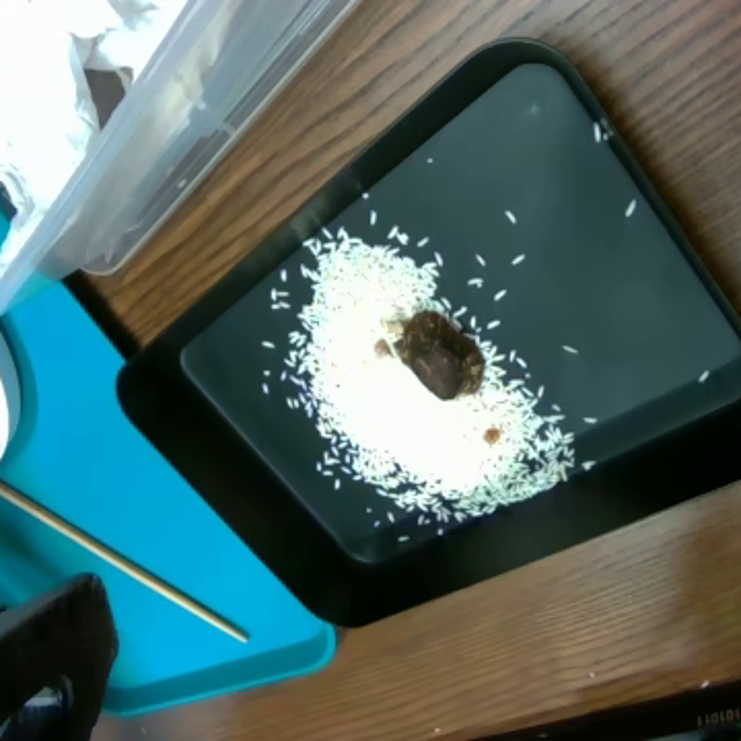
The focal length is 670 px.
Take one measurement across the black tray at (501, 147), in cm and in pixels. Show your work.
True size ≈ 19.7 cm
Edge pixels: (319, 194), (556, 551)
Size in the image = √((556 − 319)² + (551 − 194)²) = 429 px
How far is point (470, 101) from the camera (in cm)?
25.9
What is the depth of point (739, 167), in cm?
24.5
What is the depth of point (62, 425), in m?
0.417
